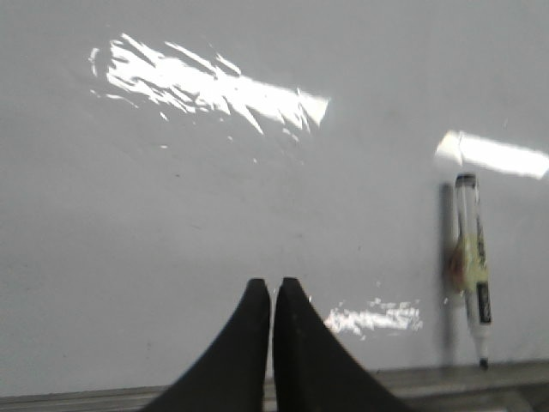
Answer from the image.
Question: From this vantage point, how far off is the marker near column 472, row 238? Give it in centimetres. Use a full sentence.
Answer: From the viewpoint of this photo, the marker near column 472, row 238 is 29.8 cm away.

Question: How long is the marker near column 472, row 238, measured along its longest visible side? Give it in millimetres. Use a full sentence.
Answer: In the real world, the longest dimension of the marker near column 472, row 238 is about 143 mm.

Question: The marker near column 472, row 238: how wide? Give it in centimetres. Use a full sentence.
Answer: The breadth of the marker near column 472, row 238 is about 1.7 cm.

